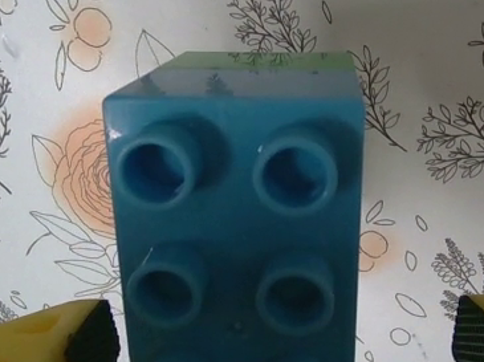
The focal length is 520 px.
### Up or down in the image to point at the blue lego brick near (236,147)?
up

